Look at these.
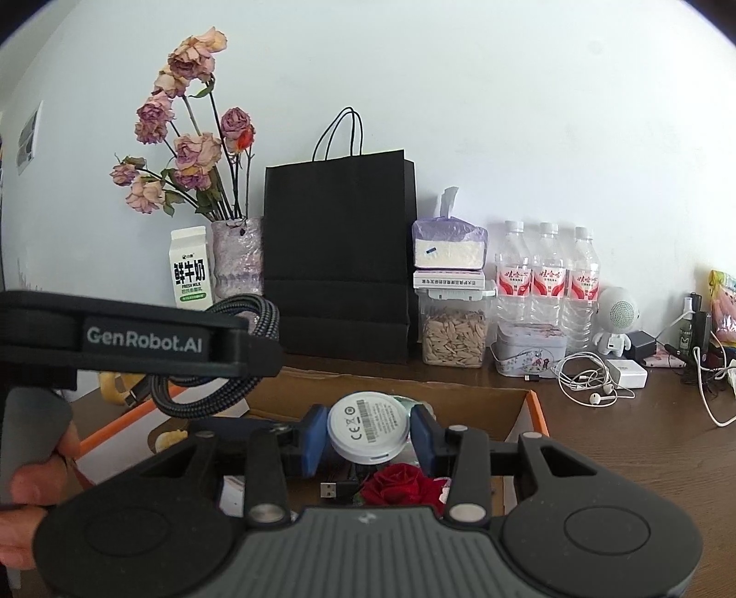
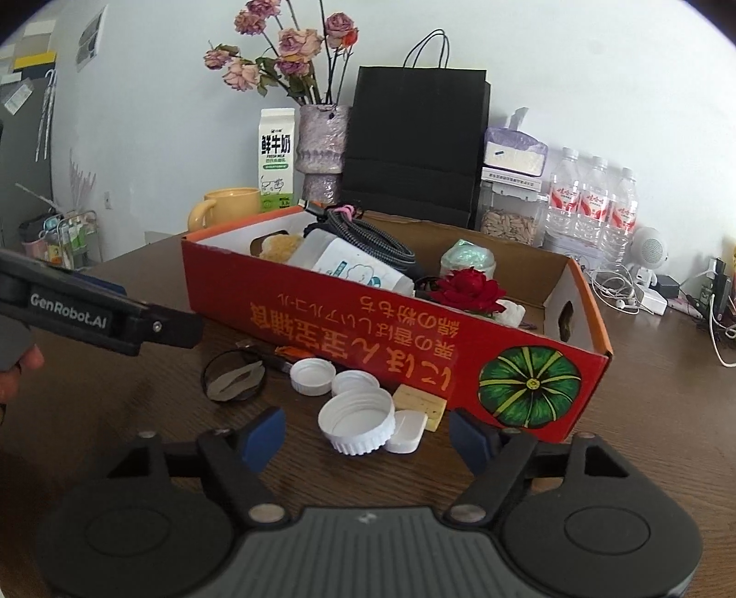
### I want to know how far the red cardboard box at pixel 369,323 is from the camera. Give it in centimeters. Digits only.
20.6

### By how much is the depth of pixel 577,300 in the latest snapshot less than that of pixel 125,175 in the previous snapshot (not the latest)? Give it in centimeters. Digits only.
27.2

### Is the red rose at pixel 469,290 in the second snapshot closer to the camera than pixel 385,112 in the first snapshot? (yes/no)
yes

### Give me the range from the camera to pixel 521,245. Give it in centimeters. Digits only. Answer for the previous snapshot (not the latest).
51.8

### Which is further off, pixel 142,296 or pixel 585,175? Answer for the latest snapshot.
pixel 585,175

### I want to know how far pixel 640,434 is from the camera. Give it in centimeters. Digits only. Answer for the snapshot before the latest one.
29.5

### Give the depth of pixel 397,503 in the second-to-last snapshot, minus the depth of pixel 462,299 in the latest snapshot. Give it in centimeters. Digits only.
-6.7

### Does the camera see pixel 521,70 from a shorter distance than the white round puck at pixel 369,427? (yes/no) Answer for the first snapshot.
no

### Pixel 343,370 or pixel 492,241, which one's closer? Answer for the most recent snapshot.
pixel 343,370

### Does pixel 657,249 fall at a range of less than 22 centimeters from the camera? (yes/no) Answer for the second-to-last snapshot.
no

